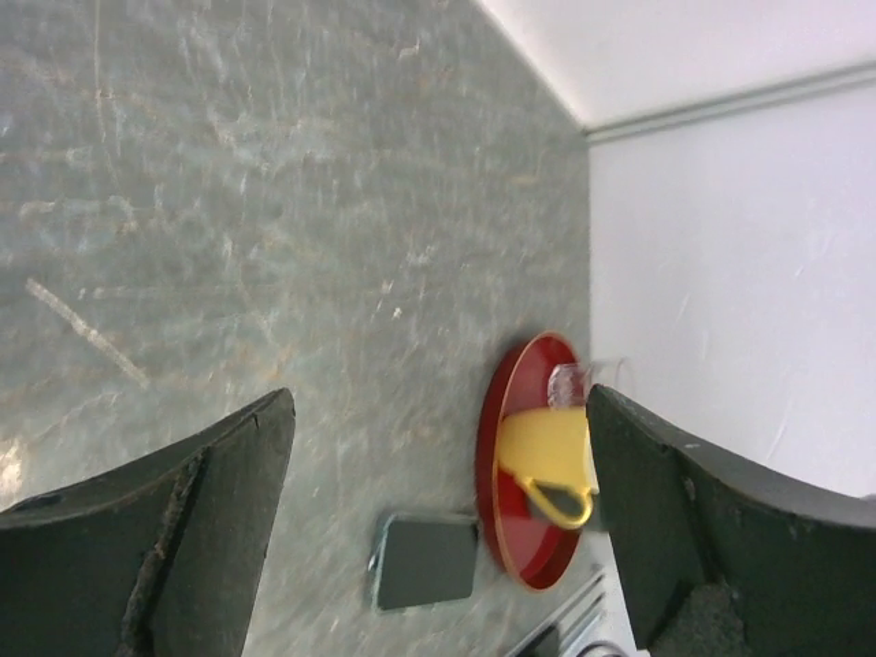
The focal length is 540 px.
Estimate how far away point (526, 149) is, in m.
0.675
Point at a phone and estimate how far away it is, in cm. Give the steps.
Location: (424, 557)
Edges: (424, 516), (424, 604)
Apparent span = 604 - 516 = 88 px
Physical span ≈ 7.2 cm
Distance = focal length · physical span / apparent span = 540 · 7.2 / 88 = 44.2 cm
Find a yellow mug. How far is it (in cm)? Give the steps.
Location: (542, 444)
Edges: (537, 410), (555, 523)
Apparent span = √((555 - 537)² + (523 - 410)²) = 114 px
Physical span ≈ 11.6 cm
Distance = focal length · physical span / apparent span = 540 · 11.6 / 114 = 54.9 cm
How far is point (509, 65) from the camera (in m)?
0.639
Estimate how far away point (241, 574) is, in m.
0.110
